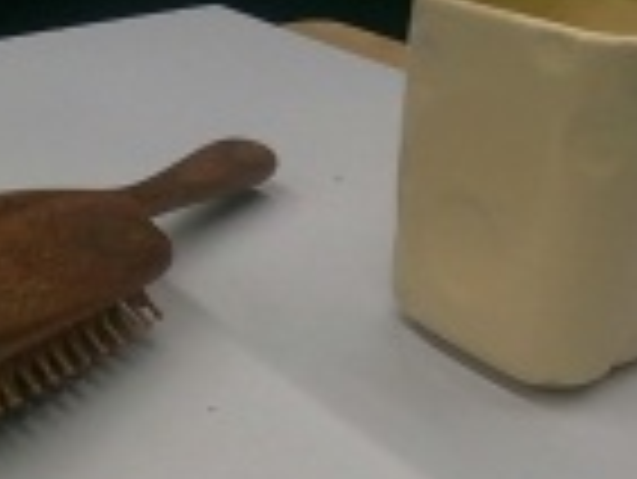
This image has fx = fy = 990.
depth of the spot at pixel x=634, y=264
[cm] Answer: 28.2cm.
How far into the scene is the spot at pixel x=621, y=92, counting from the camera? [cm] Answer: 25.2cm.
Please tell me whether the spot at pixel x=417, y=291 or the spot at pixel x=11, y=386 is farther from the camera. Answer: The spot at pixel x=417, y=291.
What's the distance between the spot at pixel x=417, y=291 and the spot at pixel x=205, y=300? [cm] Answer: 7.8cm.
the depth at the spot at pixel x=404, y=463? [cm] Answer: 26.7cm.
